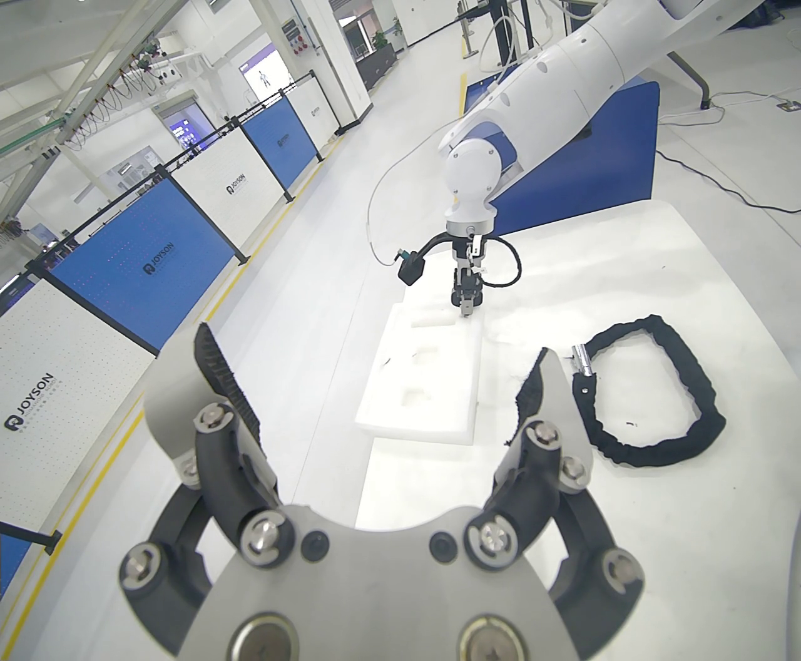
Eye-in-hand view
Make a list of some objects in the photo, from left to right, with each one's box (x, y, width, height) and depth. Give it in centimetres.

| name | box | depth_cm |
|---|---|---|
| blue partition panel | [53, 180, 180, 169] | 254.1 |
| wall-mounted screen | [163, 102, 54, 48] | 520.9 |
| white partition panel | [173, 129, 110, 118] | 340.2 |
| wall-mounted screen | [239, 44, 54, 57] | 523.8 |
| blue partition panel | [243, 97, 73, 92] | 419.4 |
| white partition panel | [287, 78, 52, 72] | 491.7 |
| white foam block | [355, 303, 128, 142] | 53.4 |
| blue partition panel | [470, 78, 190, 156] | 64.6 |

